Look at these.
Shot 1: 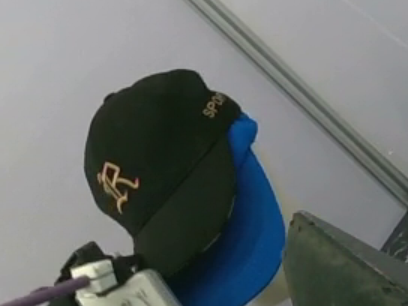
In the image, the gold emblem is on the left.
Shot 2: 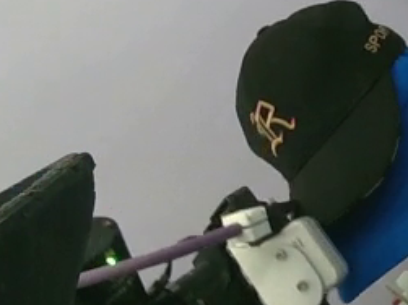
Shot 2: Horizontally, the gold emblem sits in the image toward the right.
